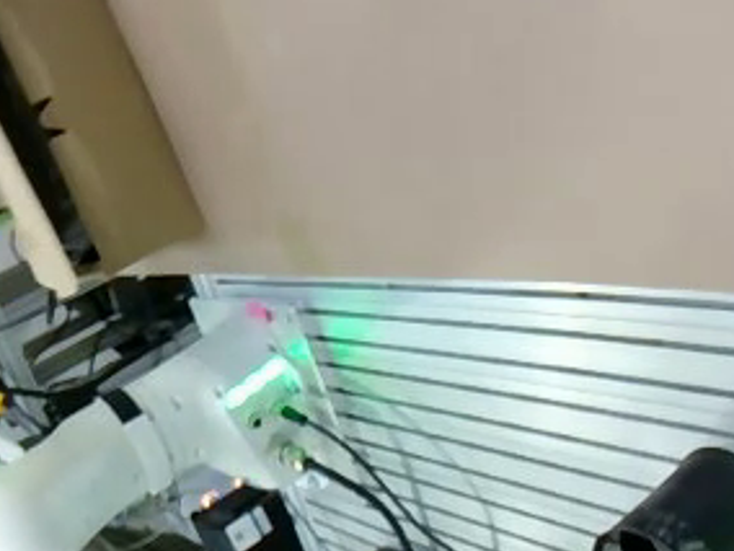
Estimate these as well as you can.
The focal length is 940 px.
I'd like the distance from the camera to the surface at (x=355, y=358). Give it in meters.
0.901 m
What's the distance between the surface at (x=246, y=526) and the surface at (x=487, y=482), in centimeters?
163.1 cm
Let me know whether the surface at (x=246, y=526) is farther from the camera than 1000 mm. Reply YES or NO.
YES
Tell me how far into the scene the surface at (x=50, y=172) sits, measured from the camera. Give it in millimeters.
701 mm
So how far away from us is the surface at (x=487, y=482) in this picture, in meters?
0.817 m
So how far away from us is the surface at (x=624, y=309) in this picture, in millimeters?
602 mm
